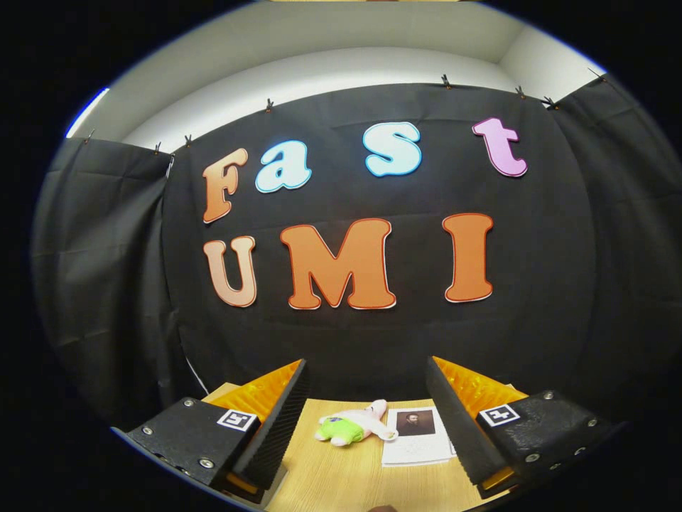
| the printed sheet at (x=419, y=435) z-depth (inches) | 14.8 |
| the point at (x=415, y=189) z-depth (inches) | 25.8 |
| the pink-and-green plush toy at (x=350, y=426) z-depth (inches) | 15.3 |
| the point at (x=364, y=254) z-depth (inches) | 27.0 |
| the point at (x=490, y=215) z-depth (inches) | 23.3 |
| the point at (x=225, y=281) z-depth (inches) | 32.9 |
